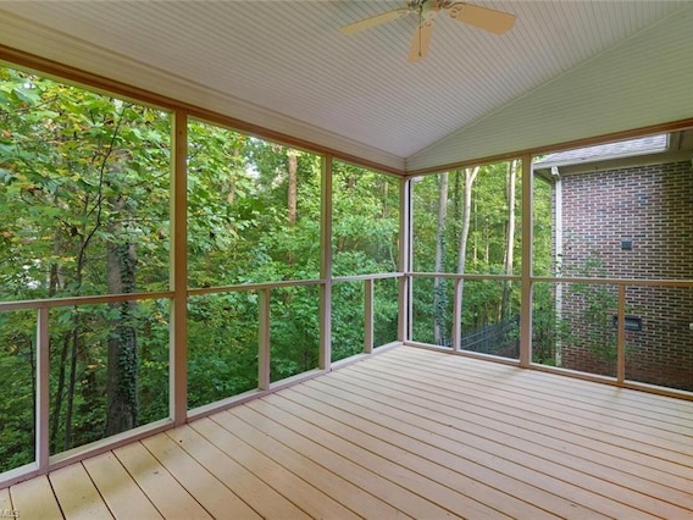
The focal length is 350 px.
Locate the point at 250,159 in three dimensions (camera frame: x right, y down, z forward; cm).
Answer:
(-165, -174, 607)

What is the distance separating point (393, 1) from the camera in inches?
95.6

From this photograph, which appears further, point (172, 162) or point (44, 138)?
point (44, 138)

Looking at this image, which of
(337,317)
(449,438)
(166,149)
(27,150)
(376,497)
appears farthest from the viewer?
(337,317)

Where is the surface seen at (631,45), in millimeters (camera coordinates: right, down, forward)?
(2701, -2029, 3209)

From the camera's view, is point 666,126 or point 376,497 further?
point 666,126

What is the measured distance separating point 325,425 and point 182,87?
2782 mm

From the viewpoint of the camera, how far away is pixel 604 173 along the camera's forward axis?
574 cm

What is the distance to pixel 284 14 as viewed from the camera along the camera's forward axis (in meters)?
2.36

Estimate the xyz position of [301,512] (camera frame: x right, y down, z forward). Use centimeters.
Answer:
(-22, 126, 174)

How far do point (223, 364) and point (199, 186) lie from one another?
93.0 inches

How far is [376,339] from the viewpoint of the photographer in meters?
7.10

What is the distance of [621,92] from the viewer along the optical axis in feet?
10.7

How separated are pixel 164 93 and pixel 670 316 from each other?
702 cm

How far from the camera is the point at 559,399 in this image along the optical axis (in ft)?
9.92

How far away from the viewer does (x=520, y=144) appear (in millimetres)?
3893

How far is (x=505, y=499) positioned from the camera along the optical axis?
179cm

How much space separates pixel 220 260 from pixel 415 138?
10.3 feet

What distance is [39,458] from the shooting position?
6.92 feet

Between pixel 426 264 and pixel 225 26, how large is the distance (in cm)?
680

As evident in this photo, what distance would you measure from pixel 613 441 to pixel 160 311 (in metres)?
4.36

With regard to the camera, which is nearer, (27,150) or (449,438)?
(449,438)

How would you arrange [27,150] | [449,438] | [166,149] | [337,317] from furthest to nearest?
1. [337,317]
2. [166,149]
3. [27,150]
4. [449,438]
